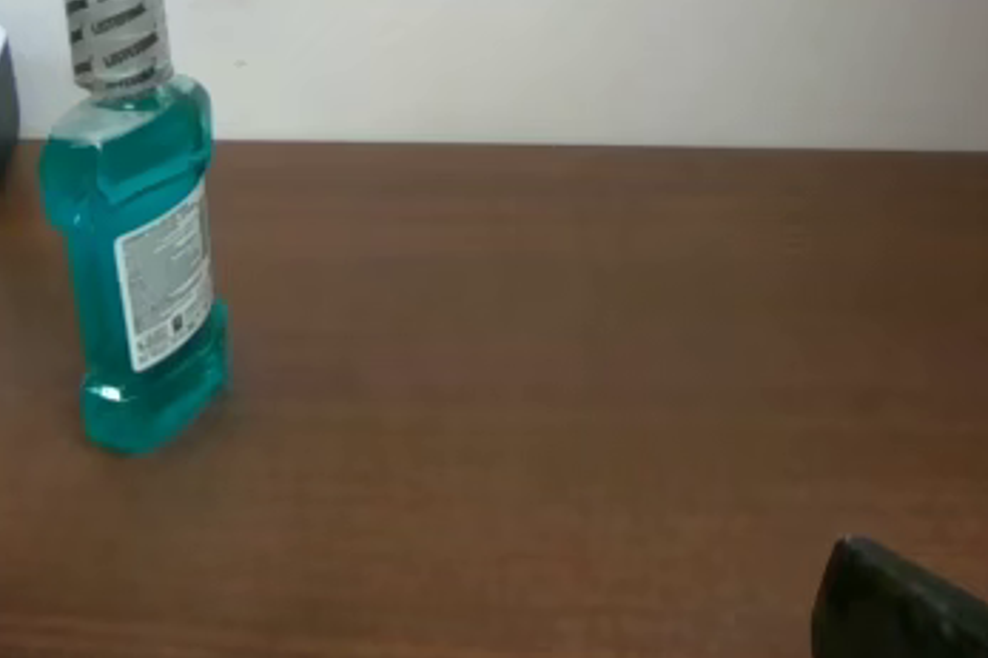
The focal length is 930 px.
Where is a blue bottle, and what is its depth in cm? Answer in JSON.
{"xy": [126, 158], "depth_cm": 30.1}
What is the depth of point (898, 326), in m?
0.440
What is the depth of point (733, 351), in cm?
42.1
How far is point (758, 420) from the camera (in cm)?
37.8
